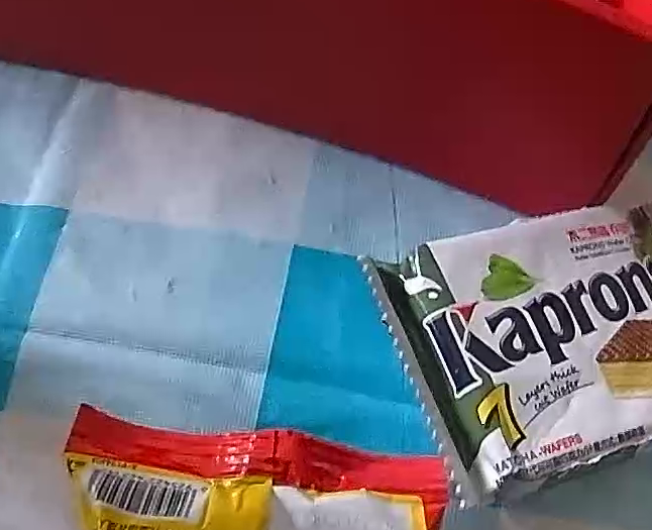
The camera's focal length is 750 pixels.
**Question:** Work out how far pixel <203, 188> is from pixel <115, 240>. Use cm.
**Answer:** Approximately 2.6 centimeters

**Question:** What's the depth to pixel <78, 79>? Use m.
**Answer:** Approximately 0.205 meters

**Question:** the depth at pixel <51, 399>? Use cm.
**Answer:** Approximately 15.4 centimeters

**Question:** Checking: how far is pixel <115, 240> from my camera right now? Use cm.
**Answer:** Approximately 17.6 centimeters

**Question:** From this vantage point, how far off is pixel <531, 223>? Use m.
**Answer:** Approximately 0.171 meters

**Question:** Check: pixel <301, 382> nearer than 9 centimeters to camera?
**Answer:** Nope

